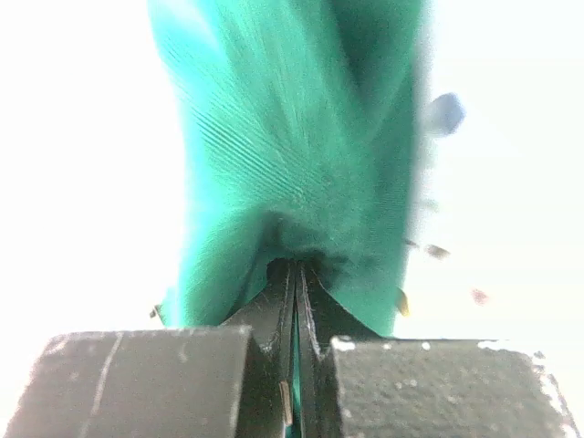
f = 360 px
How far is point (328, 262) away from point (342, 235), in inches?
0.5 in
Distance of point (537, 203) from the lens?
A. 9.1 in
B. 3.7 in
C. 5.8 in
B
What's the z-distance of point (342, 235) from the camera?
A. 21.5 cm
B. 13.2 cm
B
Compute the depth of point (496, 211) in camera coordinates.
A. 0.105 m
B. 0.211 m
A
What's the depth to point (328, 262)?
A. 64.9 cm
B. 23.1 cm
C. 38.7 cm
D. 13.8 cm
D
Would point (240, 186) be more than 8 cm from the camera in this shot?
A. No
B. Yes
B
